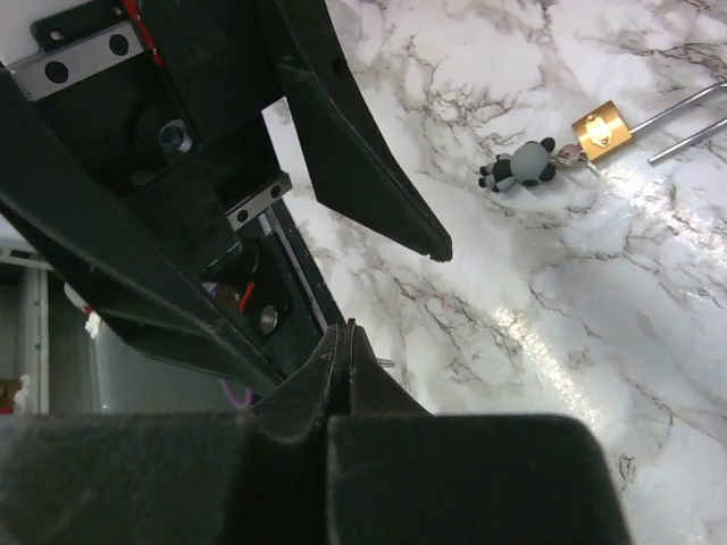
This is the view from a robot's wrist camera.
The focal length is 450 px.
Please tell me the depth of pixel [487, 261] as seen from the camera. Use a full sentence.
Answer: Pixel [487, 261] lies at roughly 32.2 cm from the camera.
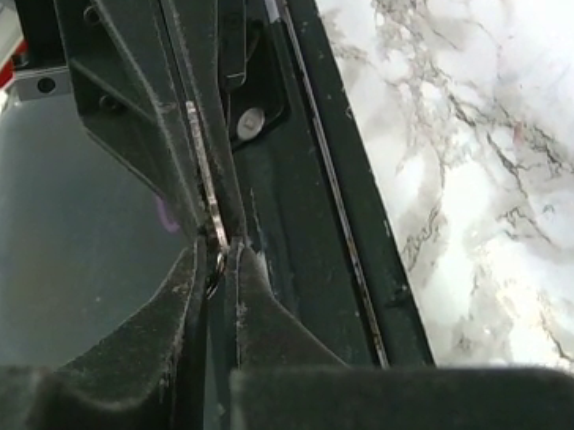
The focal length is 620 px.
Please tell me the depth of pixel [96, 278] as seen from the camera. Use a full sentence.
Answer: Pixel [96, 278] lies at roughly 58.9 cm from the camera.
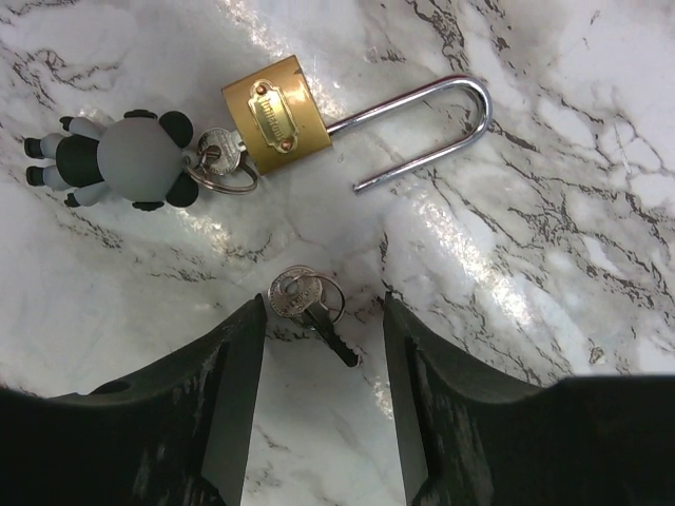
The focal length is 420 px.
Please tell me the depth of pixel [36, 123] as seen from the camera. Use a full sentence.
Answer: Pixel [36, 123] lies at roughly 14.2 cm from the camera.
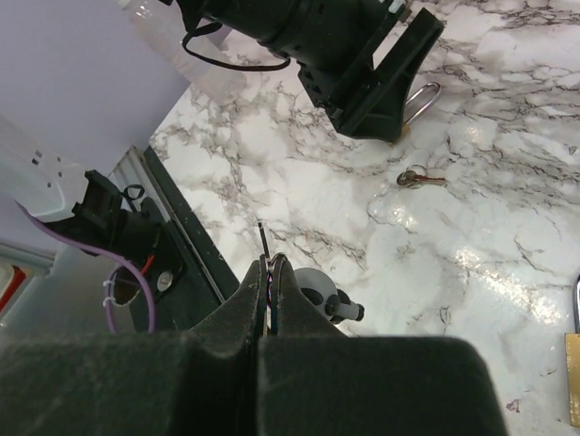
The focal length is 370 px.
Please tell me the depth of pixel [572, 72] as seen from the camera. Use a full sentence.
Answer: Pixel [572, 72] lies at roughly 28.8 cm from the camera.
